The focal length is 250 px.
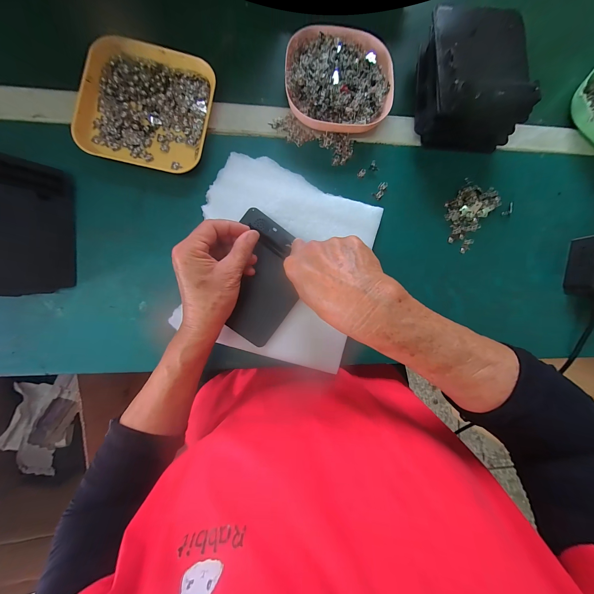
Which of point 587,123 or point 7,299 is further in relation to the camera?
point 587,123

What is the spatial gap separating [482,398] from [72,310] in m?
0.43

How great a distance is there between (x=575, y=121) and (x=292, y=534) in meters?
0.60

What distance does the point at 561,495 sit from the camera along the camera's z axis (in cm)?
18.1

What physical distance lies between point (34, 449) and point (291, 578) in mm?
955

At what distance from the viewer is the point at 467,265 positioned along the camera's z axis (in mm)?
353

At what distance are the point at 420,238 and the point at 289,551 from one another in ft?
1.16

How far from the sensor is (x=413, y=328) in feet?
0.63

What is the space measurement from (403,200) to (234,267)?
251mm

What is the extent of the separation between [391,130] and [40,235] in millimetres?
448

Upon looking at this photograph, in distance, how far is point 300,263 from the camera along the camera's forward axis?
0.23 metres

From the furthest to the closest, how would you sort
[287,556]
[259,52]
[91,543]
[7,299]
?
1. [259,52]
2. [7,299]
3. [91,543]
4. [287,556]

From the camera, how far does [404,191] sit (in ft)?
1.12

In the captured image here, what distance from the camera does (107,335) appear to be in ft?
1.01

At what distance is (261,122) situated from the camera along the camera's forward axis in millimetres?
324

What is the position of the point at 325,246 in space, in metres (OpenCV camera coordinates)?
(0.026, -0.045, 0.223)

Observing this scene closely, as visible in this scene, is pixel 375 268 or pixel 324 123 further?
pixel 324 123

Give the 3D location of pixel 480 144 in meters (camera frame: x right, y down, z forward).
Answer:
(0.250, -0.208, 0.340)

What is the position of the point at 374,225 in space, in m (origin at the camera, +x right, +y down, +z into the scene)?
(0.101, -0.094, 0.327)

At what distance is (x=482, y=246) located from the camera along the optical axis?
349mm

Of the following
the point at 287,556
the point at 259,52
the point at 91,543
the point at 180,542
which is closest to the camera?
the point at 287,556

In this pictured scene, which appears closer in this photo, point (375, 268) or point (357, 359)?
point (375, 268)

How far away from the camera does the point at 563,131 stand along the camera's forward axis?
35.8 cm
